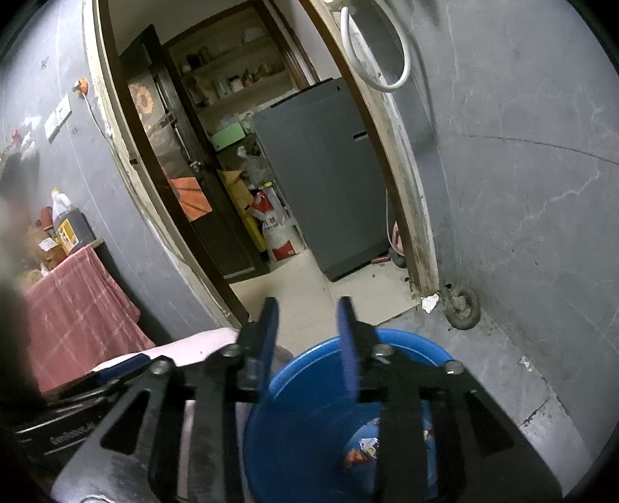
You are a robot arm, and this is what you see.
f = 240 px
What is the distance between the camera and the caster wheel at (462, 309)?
25.1 inches
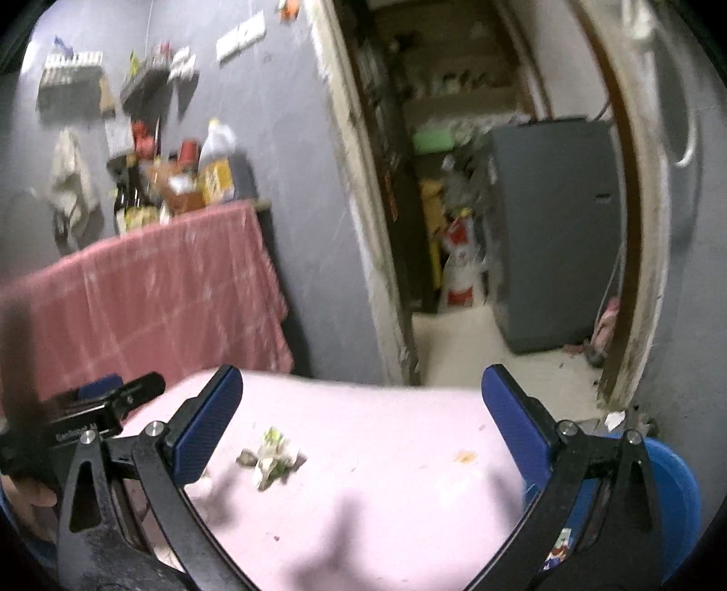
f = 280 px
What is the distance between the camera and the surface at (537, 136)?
25.6 inches
